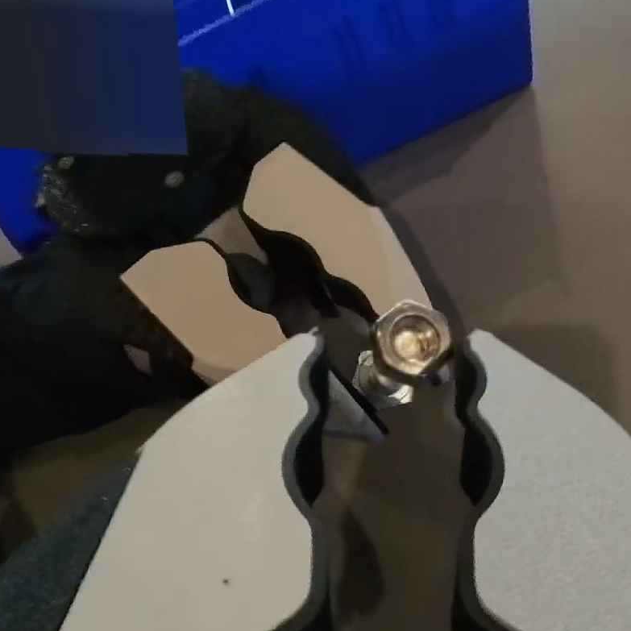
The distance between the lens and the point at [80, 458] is 31.7 centimeters.
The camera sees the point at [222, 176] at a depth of 22.1 centimeters.
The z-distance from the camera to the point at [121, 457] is 30.5 centimeters.
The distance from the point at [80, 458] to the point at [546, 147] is 27.2 centimeters.
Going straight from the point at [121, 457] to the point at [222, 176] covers 15.0 centimeters.
